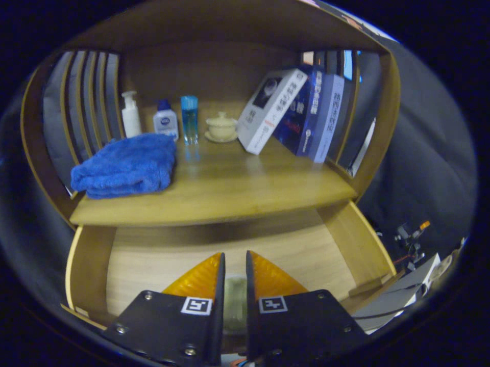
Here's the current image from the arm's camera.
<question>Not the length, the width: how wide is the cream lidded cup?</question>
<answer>7.1 centimeters</answer>
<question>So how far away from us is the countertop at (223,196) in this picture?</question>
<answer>24.9 centimeters</answer>
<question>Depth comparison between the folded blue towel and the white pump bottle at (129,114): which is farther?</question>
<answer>the white pump bottle</answer>
